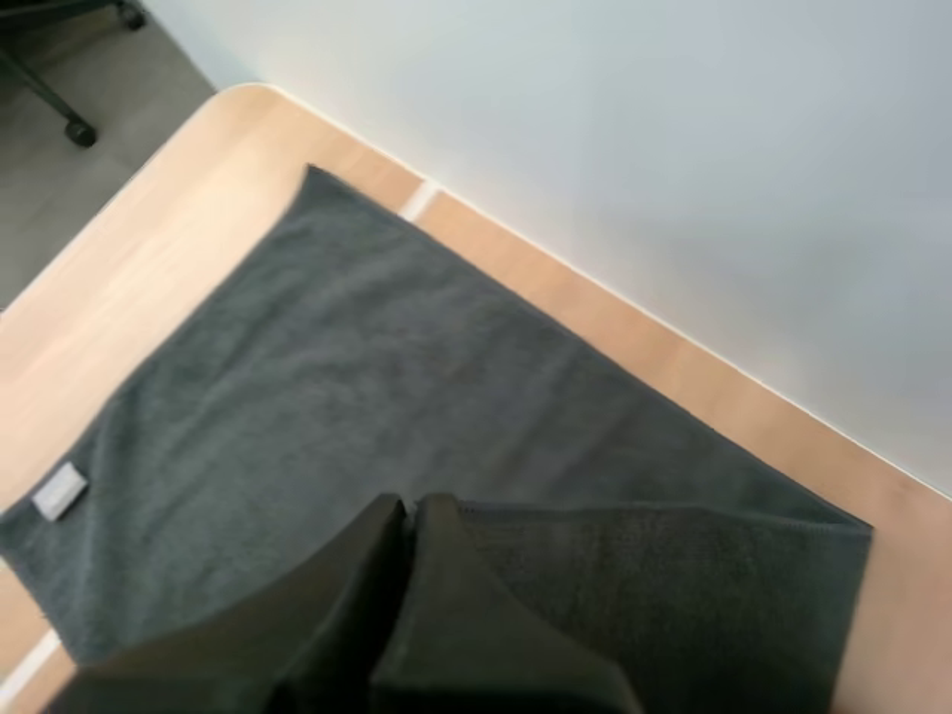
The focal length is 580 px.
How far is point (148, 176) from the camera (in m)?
0.457
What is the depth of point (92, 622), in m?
0.351
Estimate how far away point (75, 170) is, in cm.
148.7
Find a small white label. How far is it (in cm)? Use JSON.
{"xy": [60, 488], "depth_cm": 37.9}
